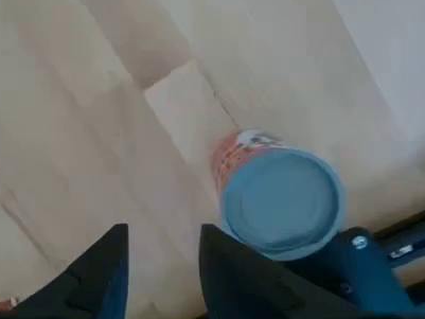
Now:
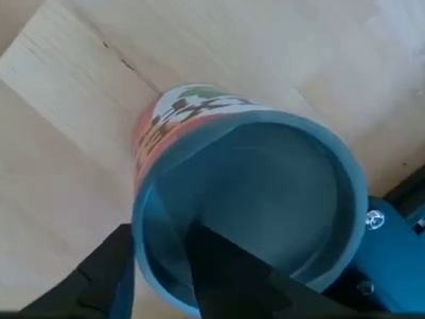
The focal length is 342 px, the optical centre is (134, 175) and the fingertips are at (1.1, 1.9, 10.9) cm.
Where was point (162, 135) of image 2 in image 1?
[246, 152]
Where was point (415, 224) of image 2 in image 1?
[389, 254]
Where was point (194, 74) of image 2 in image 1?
[264, 124]
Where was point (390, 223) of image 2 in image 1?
[367, 243]
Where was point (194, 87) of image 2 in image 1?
[263, 132]
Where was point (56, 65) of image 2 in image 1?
[181, 99]
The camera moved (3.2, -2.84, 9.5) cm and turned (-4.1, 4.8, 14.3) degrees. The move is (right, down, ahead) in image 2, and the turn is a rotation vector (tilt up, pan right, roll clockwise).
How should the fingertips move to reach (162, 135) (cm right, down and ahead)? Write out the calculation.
In image 1: (246, 152)
Lens distortion: small
Without the rotation = (246, 152) rotated by (4.1, -4.8, -14.3) degrees = (204, 105)
Shift in x = 204 - 162 = 42 px
Pixels from centre = 204 - 134 = 70 px
Depth = (focal length * move right - pixels from centre * move ahead) / shift = (342 * 3.2 - 70 * 9.5) / 42 = (1094.4 - 665) / 42 = 429.4 / 42 = 10.2 cm
Right of the camera = (x - centre x) * depth / focal length = (162 - 134) * 10.2 / 342 = 0.8 cm
Down from the camera = (y - centre y) * depth / focal length = (135 - 175) * 10.2 / 342 = -1.2 cm
From the fingertips = (right, down, depth) - fingertips = (0.8, -1.2, 10.2) - (1.1, 1.9, 10.9) = (-0.3, -3.1, -0.7) cm
Between the fingers? no
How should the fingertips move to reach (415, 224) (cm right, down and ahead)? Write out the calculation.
In image 1: (389, 254)
Lens distortion: small
Without the rotation = (389, 254) rotated by (4.1, -4.8, -14.3) degrees = (353, 168)
Shift in x = 353 - 415 = -62 px
Pixels from centre = 353 - 134 = 219 px
Depth = (focal length * move right - pixels from centre * move ahead) / shift = (342 * 3.2 - 219 * 9.5) / (-62) = (1094.4 - 2080.5) / (-62) = -986.1 / (-62) = 15.9 cm
Right of the camera ~ 13.3 cm
Down from the camera ~ 2.3 cm
From the fingertips = (right, down, depth) - fingertips = (13.3, 2.3, 15.9) - (1.1, 1.9, 10.9) = (12.2, 0.4, 5.0) cm
Between the fingers? no
